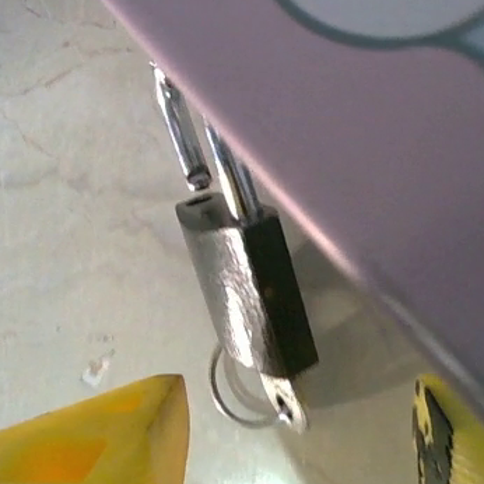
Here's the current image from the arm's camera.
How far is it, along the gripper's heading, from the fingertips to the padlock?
14 millimeters
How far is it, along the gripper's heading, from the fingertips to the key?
14 millimeters
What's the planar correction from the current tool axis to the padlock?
left by 9 millimeters, then up by 14 millimeters
